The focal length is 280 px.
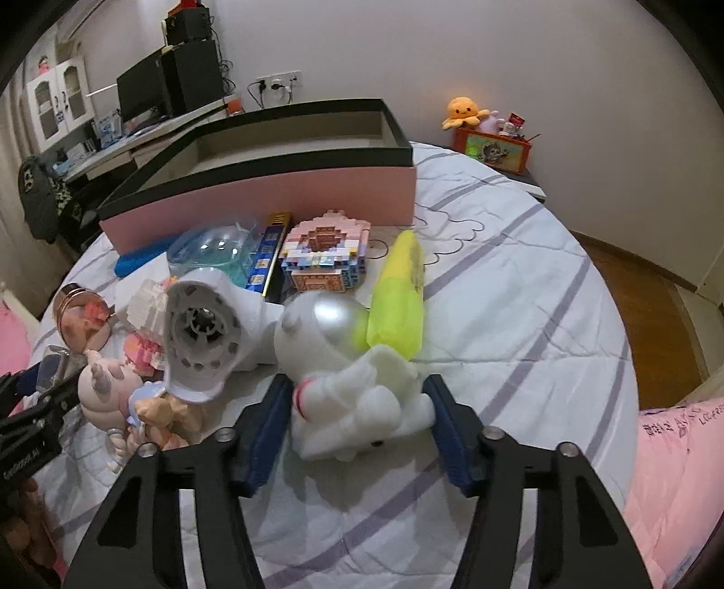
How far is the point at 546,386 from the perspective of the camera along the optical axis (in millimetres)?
111

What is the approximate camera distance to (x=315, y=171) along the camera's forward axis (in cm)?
15.9

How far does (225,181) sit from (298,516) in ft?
0.64

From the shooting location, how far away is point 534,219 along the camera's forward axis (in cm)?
19.9

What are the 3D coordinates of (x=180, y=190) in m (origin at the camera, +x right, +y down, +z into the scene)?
(-0.128, -0.088, 0.160)

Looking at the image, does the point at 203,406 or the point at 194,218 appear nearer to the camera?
the point at 203,406

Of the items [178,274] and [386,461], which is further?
[178,274]

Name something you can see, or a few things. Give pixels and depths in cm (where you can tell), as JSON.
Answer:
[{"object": "clear dome", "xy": [213, 249]}, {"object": "white hair dryer", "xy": [213, 326], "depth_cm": 11.5}, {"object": "yellow-green toy", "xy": [401, 299], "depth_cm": 10.7}]

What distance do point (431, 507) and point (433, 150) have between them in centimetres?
35.0

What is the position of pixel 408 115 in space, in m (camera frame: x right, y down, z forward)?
(0.238, -0.900, 1.042)

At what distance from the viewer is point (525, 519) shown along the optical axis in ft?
0.24

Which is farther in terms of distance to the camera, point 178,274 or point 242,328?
point 178,274

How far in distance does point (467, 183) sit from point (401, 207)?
0.11 metres

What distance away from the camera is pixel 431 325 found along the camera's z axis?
5.45 inches

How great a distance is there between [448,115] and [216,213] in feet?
3.80

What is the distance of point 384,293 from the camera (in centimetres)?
11.0

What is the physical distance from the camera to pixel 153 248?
0.593ft

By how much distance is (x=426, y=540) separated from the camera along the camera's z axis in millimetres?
76
